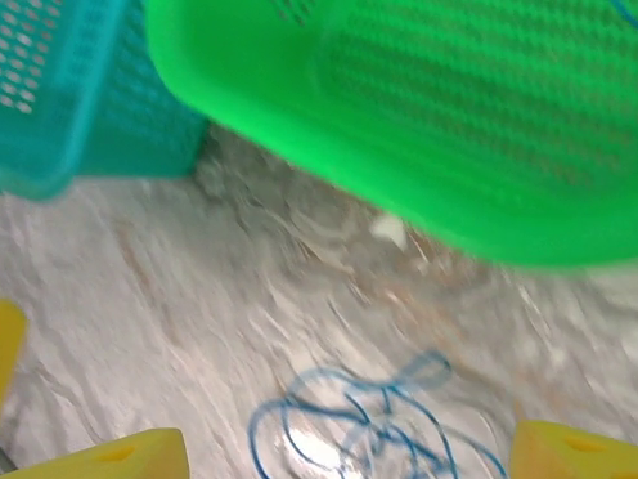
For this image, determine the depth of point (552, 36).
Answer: roughly 236 mm
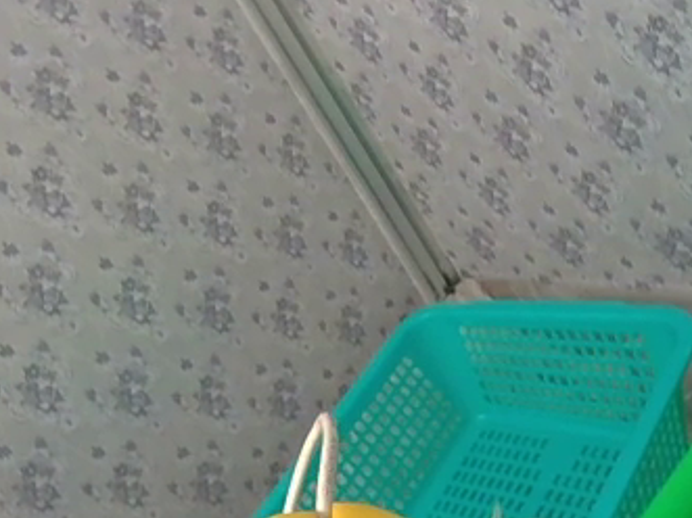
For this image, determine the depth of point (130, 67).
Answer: roughly 754 mm
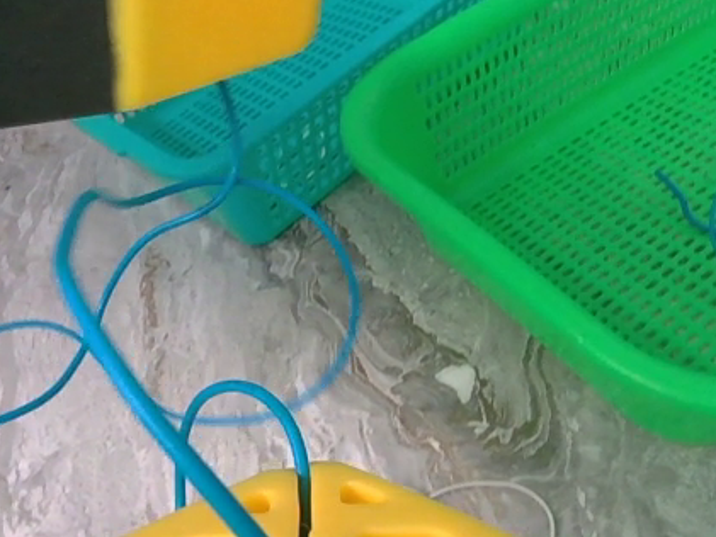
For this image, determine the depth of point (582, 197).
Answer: roughly 400 mm
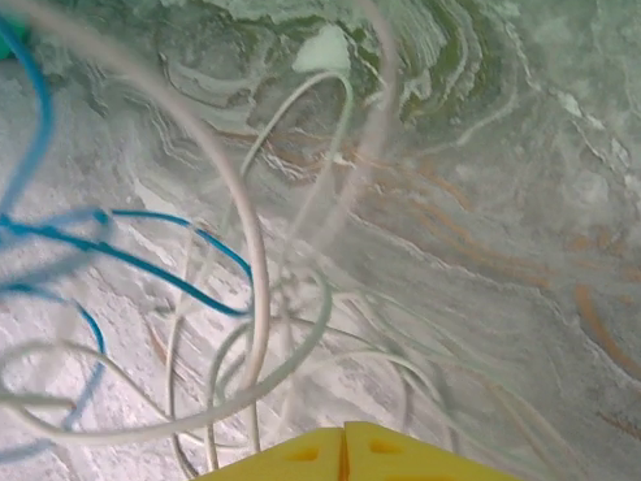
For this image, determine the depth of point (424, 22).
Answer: roughly 152 mm
